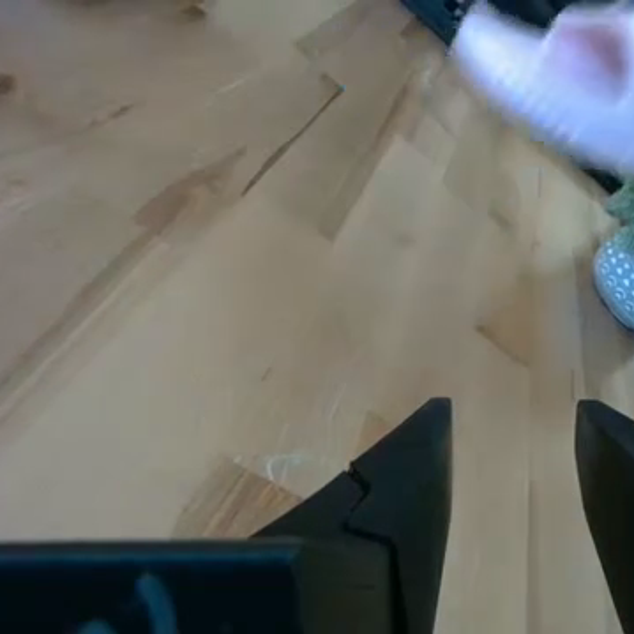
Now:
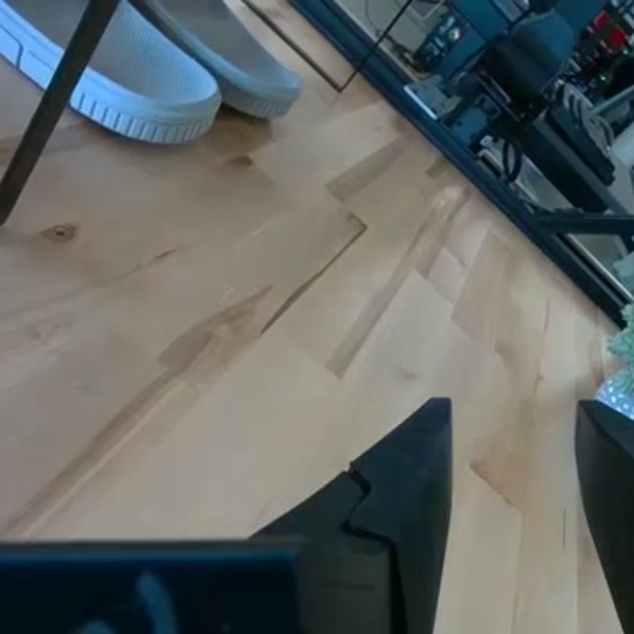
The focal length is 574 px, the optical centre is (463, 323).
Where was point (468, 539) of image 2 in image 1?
[480, 395]
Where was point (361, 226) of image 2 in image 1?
[336, 88]
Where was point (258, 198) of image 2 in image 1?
[219, 54]
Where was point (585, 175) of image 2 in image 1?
hidden
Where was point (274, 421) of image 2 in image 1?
[268, 282]
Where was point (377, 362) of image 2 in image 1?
[369, 226]
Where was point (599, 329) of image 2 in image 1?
[593, 199]
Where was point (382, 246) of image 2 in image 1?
[361, 109]
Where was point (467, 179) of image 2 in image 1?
[445, 43]
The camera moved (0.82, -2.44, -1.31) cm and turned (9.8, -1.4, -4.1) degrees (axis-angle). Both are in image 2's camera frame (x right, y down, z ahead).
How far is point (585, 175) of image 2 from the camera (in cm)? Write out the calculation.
In image 1: hidden, so can't triangulate
Depth by eye ≈ 98.7 cm
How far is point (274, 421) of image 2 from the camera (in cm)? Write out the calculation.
In image 1: (268, 282)
Lens distortion: small
Without the rotation = (268, 282) rotated by (-9.8, 1.4, 4.1) degrees = (283, 367)
Disparity in y = 367 − 421 = -54 px
Pixels from centre = 367 − 323 = 44 px
Depth = (focal length × move down − pixels from centre × move ahead) / disparity = (574 × (-2.44) − 44 × (-1.31)) / (-54) = (-1400.56 − (-57.64)) / (-54) = -1342.92 / (-54) = 24.9 cm
